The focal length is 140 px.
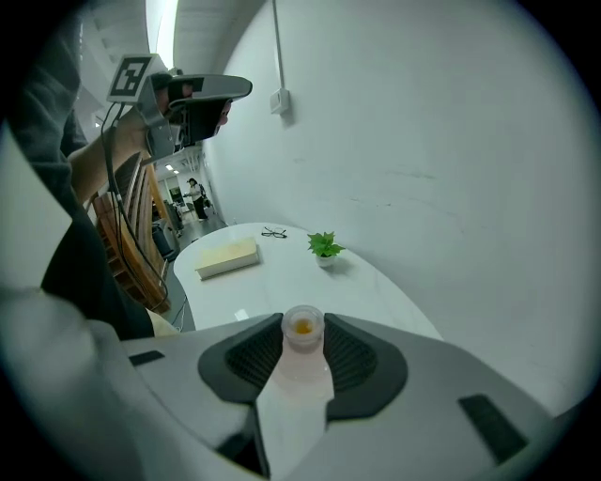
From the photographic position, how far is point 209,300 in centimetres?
35.0

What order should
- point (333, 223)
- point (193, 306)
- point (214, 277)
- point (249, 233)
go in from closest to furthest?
point (193, 306) → point (214, 277) → point (333, 223) → point (249, 233)

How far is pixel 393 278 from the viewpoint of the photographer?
38.9 cm

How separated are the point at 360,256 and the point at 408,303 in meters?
0.20

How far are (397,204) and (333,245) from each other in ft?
0.67

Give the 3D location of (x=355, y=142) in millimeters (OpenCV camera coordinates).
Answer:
(151, -277, 333)

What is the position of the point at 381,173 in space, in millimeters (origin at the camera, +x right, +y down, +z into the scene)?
(207, -177, 316)

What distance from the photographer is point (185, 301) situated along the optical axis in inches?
49.95

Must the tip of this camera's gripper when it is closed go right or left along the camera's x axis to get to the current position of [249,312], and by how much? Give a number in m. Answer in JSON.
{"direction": "left", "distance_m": 0.120}

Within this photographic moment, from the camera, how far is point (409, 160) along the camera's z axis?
0.818 ft

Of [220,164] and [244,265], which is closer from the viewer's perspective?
[244,265]

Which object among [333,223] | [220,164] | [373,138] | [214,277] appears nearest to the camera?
[373,138]

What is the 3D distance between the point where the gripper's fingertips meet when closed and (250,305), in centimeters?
27.8

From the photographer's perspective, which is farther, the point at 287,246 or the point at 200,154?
the point at 200,154

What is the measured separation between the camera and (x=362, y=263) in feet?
1.34

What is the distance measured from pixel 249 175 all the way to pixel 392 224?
3.386 feet

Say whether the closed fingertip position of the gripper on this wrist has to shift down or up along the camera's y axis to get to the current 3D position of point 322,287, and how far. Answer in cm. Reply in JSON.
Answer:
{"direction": "down", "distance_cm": 6.4}

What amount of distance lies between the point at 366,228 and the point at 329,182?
202mm

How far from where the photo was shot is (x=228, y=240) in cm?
68.7

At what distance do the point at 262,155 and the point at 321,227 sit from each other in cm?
57.1

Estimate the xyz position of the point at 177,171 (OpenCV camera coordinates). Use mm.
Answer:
(-3799, -2176, 3283)

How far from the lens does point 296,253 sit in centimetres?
51.5

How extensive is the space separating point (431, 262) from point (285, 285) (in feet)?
1.30

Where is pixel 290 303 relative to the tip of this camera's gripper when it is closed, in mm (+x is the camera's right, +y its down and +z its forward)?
(-18, 96, 217)

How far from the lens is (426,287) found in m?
0.31

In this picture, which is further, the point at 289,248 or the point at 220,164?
the point at 220,164

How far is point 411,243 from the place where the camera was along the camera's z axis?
1.037ft
